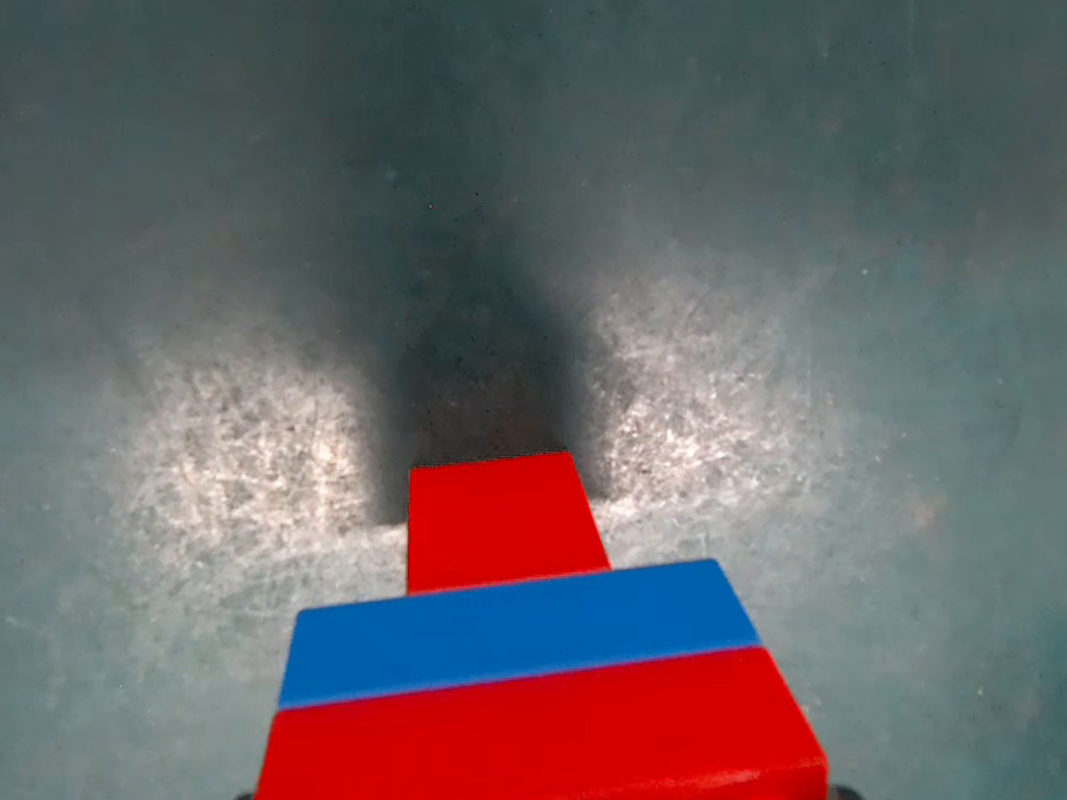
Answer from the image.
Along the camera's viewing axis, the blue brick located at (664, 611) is 10 cm out.
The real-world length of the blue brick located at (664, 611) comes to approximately 6 cm.
